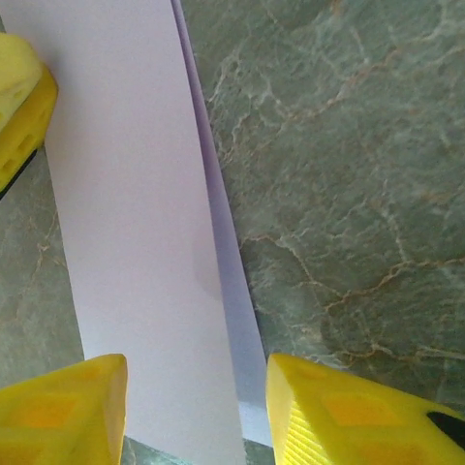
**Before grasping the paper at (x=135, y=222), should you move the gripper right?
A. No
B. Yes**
A. No

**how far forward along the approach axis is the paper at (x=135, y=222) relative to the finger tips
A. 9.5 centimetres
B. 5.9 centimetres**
B. 5.9 centimetres

